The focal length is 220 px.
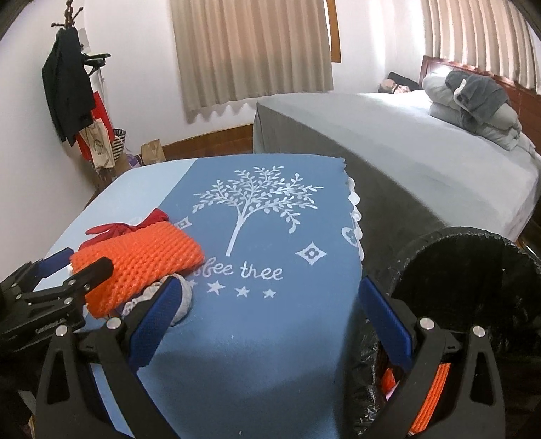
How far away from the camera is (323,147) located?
0.791 m

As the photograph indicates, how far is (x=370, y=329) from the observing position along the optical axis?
14.0cm

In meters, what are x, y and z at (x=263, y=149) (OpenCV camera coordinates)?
(-0.057, -0.547, 1.641)

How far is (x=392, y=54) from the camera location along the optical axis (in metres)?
1.901

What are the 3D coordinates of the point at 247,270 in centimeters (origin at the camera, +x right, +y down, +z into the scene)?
(-2.5, 5.5, 22.9)

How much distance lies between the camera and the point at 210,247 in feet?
0.860

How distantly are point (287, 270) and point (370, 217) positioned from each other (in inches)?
18.72

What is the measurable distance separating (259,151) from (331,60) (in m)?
1.329

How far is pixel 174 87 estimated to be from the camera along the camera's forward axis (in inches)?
63.74

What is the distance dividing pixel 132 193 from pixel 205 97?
67.56 inches

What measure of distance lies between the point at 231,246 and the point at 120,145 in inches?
66.97

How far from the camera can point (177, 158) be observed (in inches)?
79.66

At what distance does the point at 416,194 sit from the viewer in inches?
16.33

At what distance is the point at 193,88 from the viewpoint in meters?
1.652

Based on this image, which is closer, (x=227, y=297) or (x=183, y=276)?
(x=227, y=297)

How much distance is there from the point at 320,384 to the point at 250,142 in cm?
220.5

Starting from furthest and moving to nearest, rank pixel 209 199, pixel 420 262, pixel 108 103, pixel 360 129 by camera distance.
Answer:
pixel 108 103 → pixel 360 129 → pixel 209 199 → pixel 420 262

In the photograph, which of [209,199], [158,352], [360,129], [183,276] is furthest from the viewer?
[360,129]

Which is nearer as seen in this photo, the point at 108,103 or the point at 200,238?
the point at 200,238

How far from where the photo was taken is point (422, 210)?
39.6 cm

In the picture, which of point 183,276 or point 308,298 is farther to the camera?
point 183,276

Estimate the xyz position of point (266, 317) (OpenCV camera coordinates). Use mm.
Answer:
(-4, 89, 183)

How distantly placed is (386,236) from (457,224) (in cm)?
23.3
